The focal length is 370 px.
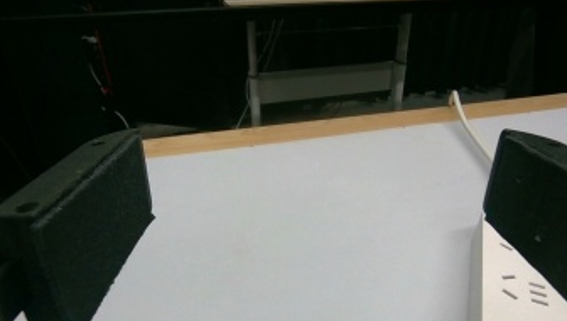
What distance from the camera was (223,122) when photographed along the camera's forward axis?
216.8 centimetres

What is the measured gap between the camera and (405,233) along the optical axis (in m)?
0.298

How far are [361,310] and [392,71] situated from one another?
74.01 inches

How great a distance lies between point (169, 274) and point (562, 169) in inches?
9.90

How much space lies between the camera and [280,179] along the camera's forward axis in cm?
38.0

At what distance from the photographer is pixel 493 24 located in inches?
92.58

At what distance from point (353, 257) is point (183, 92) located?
77.01 inches

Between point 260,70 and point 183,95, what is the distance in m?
0.509

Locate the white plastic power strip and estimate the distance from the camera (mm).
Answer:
(535, 313), 191 mm

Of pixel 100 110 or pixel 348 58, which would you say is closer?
pixel 100 110

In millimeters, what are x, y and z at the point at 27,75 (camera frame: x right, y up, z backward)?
(-841, 280, -1213)

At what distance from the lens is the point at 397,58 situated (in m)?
1.905

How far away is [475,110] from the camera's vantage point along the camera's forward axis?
554 mm

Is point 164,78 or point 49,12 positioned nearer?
point 49,12

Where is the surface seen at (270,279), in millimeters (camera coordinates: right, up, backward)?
(-9, -84, -259)

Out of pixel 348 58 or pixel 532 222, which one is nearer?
pixel 532 222

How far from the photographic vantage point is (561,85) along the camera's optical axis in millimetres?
1331

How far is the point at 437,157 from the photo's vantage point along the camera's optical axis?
1.349ft
